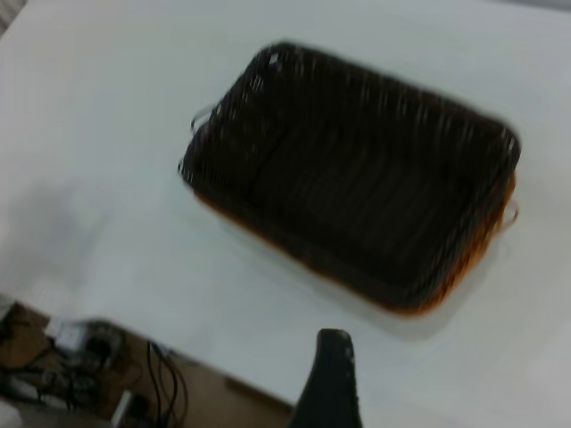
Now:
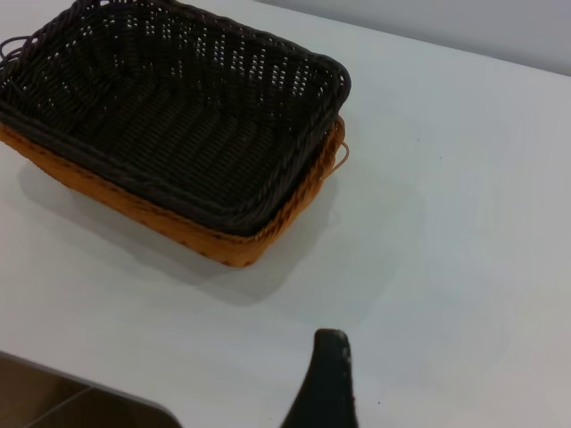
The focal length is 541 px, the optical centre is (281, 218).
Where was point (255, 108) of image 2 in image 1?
[420, 149]
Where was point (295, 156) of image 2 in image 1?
[458, 239]
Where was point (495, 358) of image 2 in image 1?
out of view
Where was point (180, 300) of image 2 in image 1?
[355, 339]
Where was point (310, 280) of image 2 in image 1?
[477, 325]
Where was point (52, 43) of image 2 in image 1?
[234, 108]
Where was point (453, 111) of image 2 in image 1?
out of view
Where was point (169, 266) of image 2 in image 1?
[344, 304]
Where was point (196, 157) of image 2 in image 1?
[364, 199]
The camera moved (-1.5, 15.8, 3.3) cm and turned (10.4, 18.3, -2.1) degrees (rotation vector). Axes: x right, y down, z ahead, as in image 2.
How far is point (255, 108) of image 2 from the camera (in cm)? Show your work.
Same point in image 1: (420, 149)
Lens distortion: small
Without the rotation = (420, 149) rotated by (-10.4, -18.3, 2.1) degrees = (244, 251)
Disparity in y = 251 - 108 = 143 px
Pixels from centre = 251 - 218 = 33 px
Depth = (focal length * move down - pixels from centre * move ahead) / disparity = (541 * 15.8 - 33 * 3.3) / 143 = (8547.8 - 108.9) / 143 = 8438.9 / 143 = 59.0 cm
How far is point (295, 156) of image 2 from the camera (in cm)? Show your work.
Same point in image 1: (458, 239)
Lens distortion: small
Without the rotation = (458, 239) rotated by (-10.4, -18.3, 2.1) degrees = (278, 340)
Disparity in y = 340 - 156 = 184 px
Pixels from centre = 340 - 218 = 122 px
Depth = (focal length * move down - pixels from centre * move ahead) / disparity = (541 * 15.8 - 122 * 3.3) / 184 = (8547.8 - 402.6) / 184 = 8145.2 / 184 = 44.3 cm
